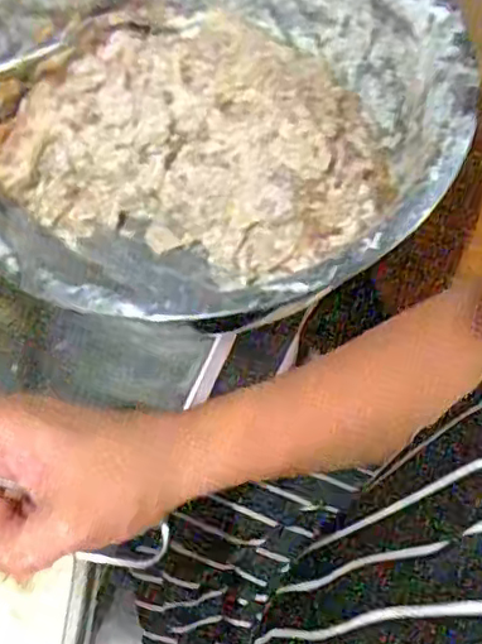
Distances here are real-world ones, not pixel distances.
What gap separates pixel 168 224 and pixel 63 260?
0.081 metres

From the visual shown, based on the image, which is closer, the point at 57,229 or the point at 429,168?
the point at 429,168

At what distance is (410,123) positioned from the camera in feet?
1.771

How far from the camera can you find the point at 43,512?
0.972 ft

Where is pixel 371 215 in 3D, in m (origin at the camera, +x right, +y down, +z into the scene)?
(0.085, -0.067, 0.498)

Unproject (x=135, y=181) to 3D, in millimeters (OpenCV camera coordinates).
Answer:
(-76, -99, 552)

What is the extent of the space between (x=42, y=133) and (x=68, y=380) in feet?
0.582

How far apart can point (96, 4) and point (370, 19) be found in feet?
0.673

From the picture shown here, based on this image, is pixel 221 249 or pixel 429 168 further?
pixel 221 249

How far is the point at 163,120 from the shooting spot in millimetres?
545

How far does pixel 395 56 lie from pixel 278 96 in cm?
9.4

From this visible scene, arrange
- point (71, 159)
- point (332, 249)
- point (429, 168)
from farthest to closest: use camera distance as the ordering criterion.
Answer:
point (71, 159) > point (332, 249) > point (429, 168)

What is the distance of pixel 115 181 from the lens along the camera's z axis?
1.812 feet

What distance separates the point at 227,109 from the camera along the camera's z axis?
538 mm

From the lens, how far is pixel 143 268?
0.551m

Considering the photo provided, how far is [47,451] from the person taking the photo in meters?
0.298

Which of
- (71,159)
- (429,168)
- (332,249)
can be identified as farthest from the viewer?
(71,159)

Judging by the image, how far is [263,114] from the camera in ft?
1.723

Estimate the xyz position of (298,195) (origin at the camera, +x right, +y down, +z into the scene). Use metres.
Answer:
(0.039, -0.083, 0.517)

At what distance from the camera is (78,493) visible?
0.985 ft

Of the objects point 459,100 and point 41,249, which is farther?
point 41,249

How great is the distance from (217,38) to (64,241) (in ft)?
0.591

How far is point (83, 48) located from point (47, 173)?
0.095 metres
